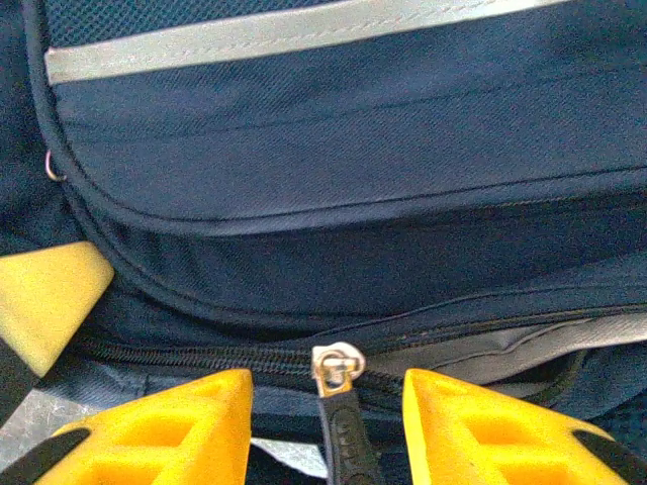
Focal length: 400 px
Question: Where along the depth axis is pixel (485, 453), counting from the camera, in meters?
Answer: 0.058

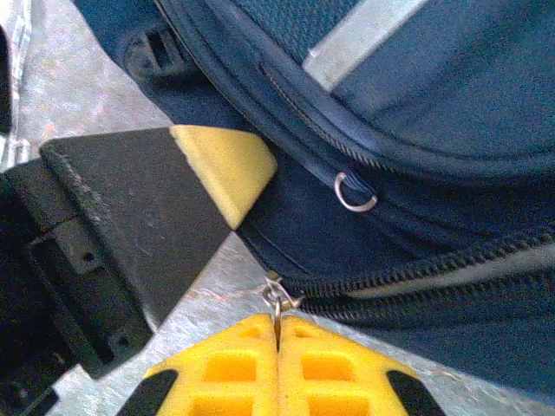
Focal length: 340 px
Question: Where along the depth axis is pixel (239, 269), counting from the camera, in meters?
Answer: 0.181

